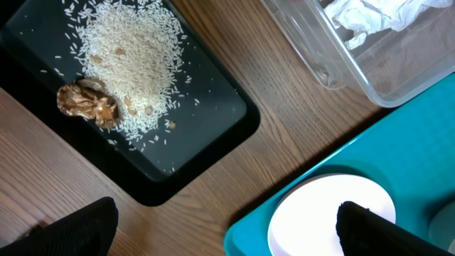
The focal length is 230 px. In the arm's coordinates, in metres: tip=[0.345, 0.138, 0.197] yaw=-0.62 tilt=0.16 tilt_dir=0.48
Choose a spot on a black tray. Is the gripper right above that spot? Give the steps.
Black tray: at (217, 124)
Spot straight below the gripper: (216, 105)
Gap right in the image ≈ 0.000 m
Gap up in the image ≈ -0.024 m
Image right, in the arm's axes = (cos(yaw), sin(yaw)) = (cos(-0.62), sin(-0.62)) = (0.814, -0.581)
Image up, in the arm's axes = (-sin(yaw), cos(yaw)) = (0.581, 0.814)
Move = gap right × image right + gap up × image up = 0.000 × (0.814, -0.581) + (-0.024) × (0.581, 0.814) = (-0.014, -0.020) m
New position = tip + move = (0.345, 0.138) + (-0.014, -0.020) = (0.331, 0.118) m
Distance to move = √((-0.014)² + (-0.020)²) = 0.024 m
Lined up (within 0.02 m)? 0.024 ≥ 0.02, so no
